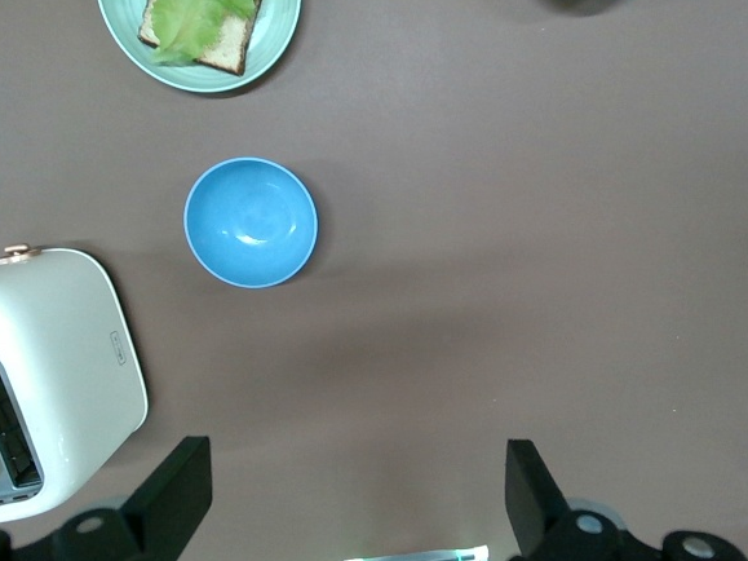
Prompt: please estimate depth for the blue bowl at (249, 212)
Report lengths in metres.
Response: 0.551

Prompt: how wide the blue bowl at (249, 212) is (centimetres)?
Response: 13.5

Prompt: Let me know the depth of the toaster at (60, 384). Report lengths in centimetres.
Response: 44.0

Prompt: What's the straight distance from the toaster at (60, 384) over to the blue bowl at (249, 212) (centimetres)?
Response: 24.0

